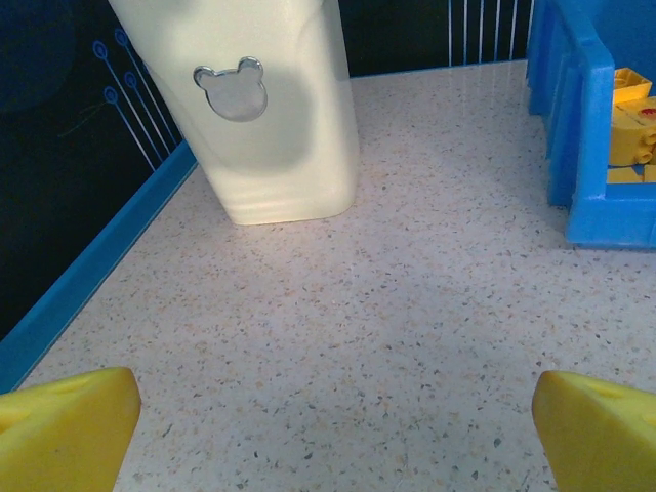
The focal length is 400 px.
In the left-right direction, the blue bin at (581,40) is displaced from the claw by 5.4 inches to the right.
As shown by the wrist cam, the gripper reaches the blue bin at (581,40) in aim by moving up.
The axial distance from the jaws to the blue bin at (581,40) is 7.2 inches.
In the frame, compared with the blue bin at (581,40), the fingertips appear lower.
